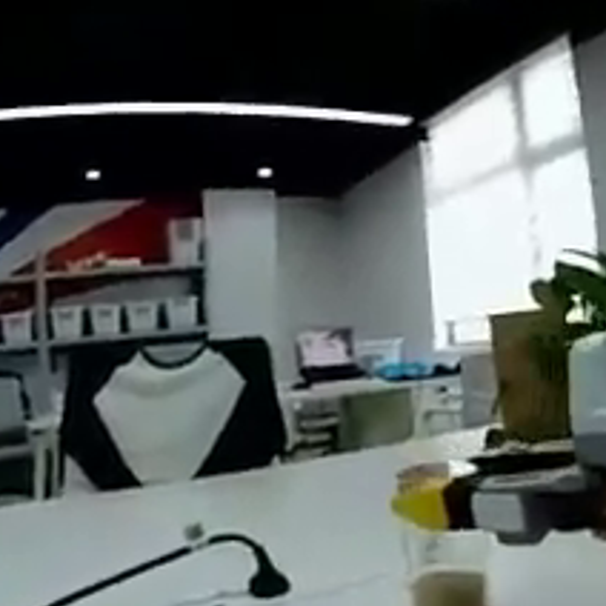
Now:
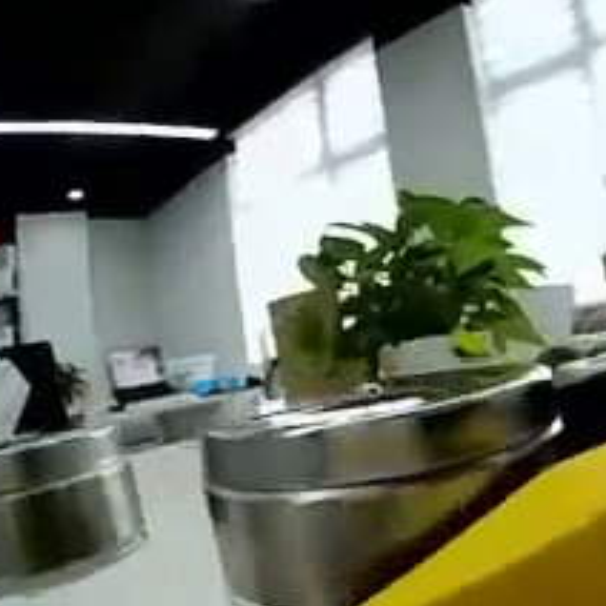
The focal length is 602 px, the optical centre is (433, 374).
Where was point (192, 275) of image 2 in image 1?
[384, 258]
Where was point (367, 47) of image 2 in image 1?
[563, 44]
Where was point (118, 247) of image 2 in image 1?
[308, 225]
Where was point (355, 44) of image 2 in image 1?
[551, 40]
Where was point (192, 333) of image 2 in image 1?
[382, 315]
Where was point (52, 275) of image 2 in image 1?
[239, 249]
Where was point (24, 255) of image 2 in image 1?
[210, 229]
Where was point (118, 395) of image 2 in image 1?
[305, 373]
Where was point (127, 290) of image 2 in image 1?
[316, 268]
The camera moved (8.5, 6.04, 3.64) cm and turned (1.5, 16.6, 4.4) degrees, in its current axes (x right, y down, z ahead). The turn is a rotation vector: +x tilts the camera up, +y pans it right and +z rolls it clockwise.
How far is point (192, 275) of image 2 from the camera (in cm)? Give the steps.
Match in image 1: (384, 258)
Lens distortion: too large to triangulate
Depth ≈ 468.9 cm
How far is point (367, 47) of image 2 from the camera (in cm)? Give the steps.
Match in image 1: (563, 44)
Lens distortion: too large to triangulate
Depth ≈ 307.6 cm
